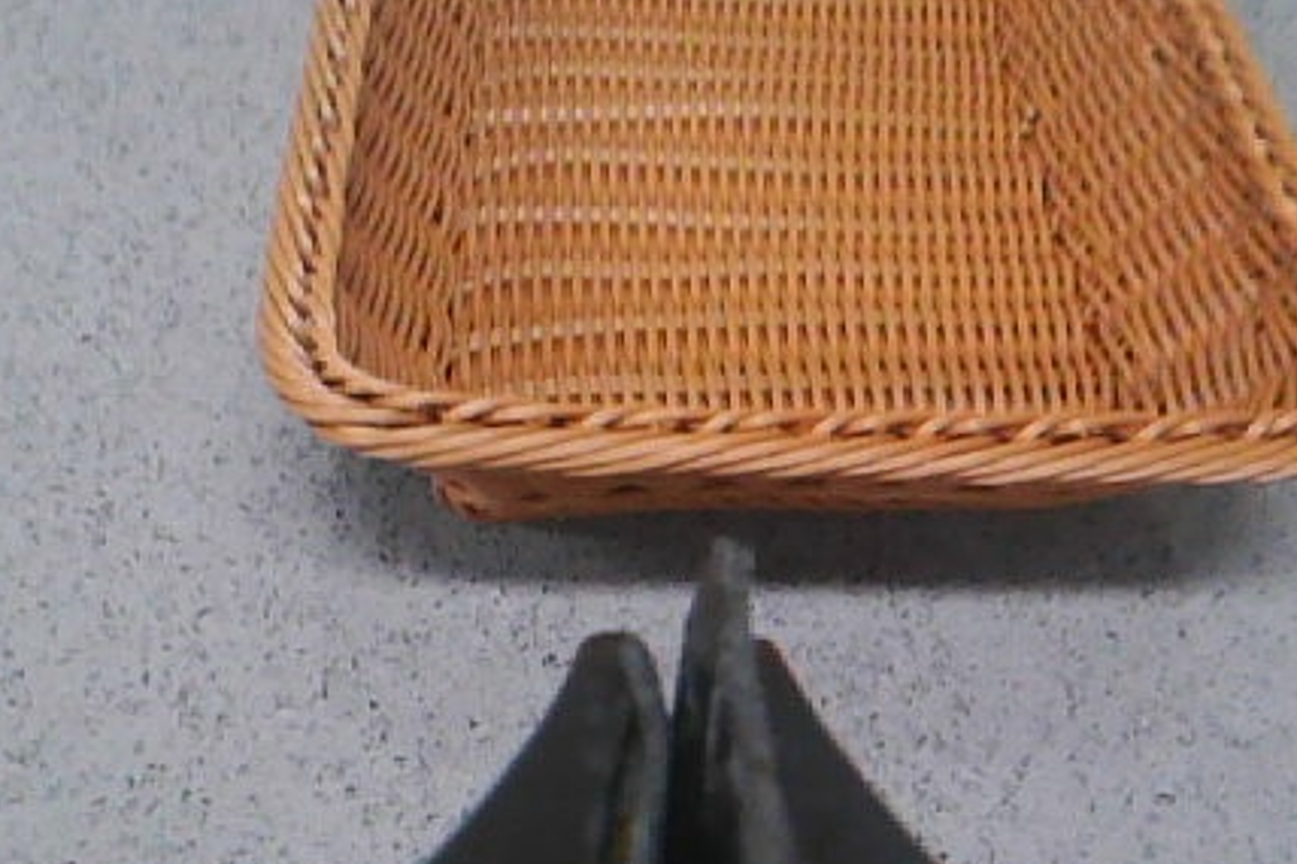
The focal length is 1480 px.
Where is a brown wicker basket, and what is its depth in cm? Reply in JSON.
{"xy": [789, 131], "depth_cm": 44.2}
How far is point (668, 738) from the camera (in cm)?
11.4
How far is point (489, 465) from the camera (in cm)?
29.0
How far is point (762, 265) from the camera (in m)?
0.403
